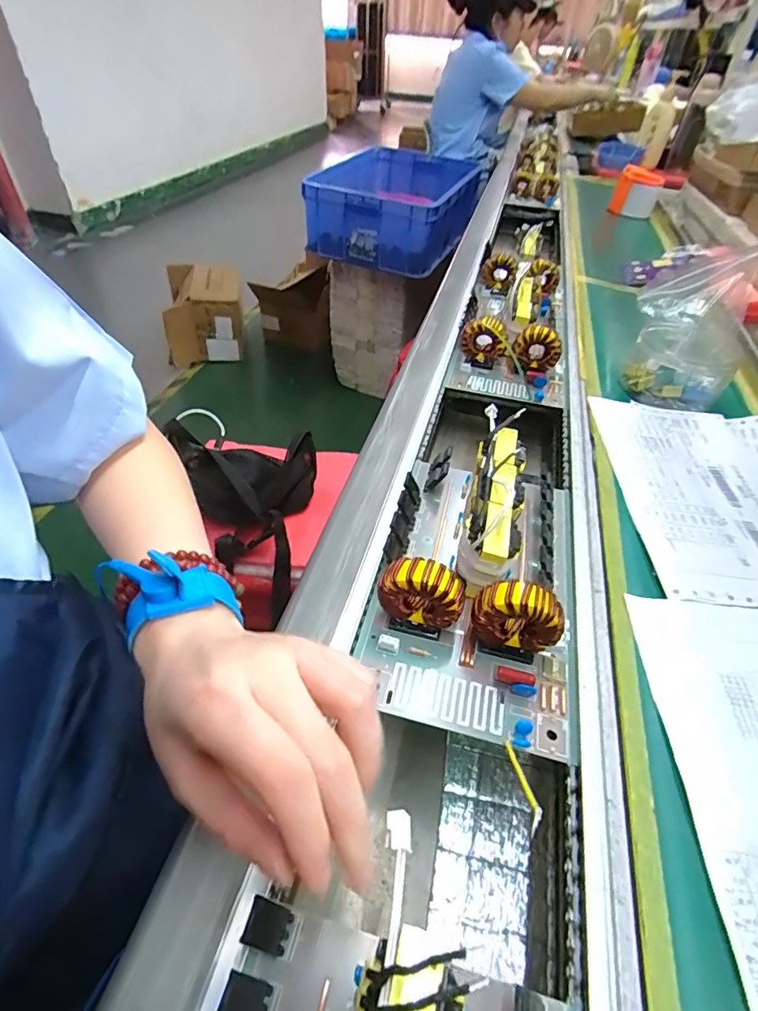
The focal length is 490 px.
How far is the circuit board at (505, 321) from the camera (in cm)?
61.1
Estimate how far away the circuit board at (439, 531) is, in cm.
33.1
